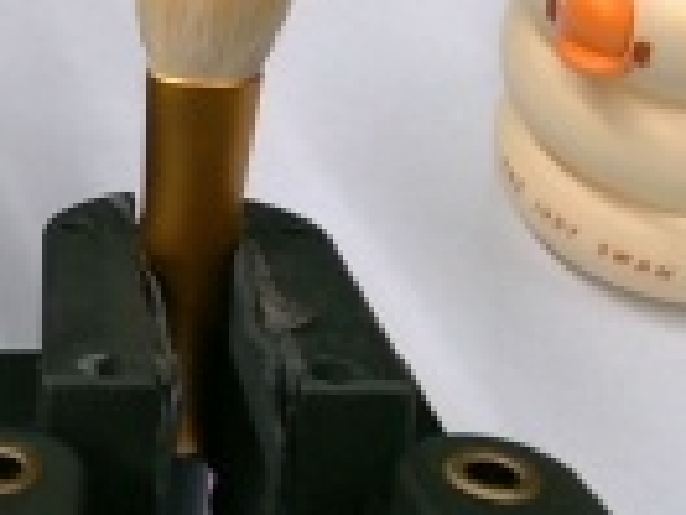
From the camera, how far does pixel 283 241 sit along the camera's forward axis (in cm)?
9.5

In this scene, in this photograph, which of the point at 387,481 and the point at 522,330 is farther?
the point at 522,330

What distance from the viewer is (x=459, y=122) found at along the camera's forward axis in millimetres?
363

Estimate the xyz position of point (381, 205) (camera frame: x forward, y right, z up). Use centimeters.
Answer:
(34.2, 1.0, 1.5)

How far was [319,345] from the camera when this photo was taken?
80 millimetres

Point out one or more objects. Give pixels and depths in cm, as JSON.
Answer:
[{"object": "makeup brush", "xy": [200, 75], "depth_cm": 8.3}]

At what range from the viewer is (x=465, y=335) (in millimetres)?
310

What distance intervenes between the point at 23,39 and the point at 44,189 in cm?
8.3

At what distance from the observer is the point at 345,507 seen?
3.04 inches

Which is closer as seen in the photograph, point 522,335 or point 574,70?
point 574,70

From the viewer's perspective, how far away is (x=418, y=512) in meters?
0.070

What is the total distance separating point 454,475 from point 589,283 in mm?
253

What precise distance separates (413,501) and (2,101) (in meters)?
0.341

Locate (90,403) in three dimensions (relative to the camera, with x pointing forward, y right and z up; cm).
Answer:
(7.4, -1.7, -1.0)

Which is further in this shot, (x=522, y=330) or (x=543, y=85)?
(x=522, y=330)

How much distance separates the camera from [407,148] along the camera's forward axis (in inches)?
14.03

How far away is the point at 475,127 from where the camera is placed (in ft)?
1.182

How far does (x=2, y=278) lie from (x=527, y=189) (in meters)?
0.149
